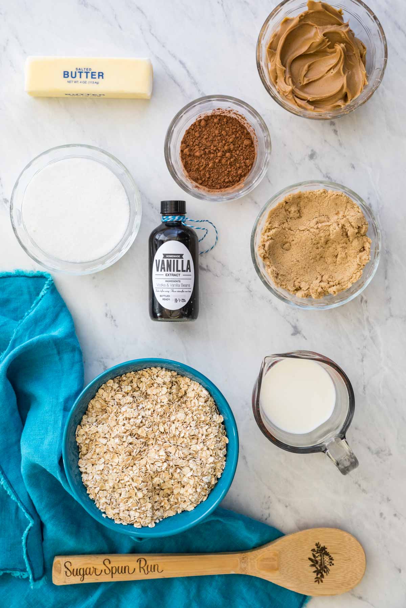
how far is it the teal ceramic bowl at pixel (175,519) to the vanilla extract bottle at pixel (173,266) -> 22.6 cm
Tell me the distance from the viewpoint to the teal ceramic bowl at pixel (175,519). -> 57.4 cm
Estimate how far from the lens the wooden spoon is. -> 61.7 cm
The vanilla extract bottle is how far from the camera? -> 60.4 cm
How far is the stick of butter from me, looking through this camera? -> 62.7 cm
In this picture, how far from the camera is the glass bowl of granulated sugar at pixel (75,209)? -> 63.5 cm
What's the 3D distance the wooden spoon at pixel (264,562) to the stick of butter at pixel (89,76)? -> 49.1 cm
